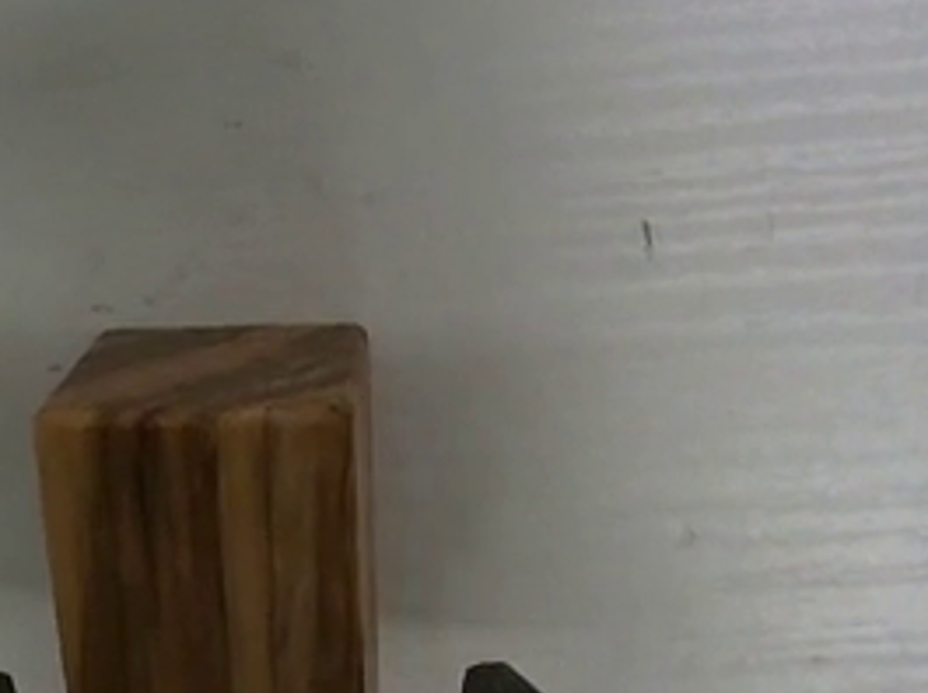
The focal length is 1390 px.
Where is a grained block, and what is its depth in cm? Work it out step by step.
Location: (197, 446)
Edges: (60, 635), (372, 630)
Size in pixels = sqrt((372 - 60)^2 + (635 - 630)^2) = 312 px
True size: about 3.0 cm
Depth = focal length * true size / size in pixels = 1390 * 3.0 / 312 = 13.4 cm
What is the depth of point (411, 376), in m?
0.15
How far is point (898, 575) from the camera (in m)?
0.15
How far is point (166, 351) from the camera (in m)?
0.14
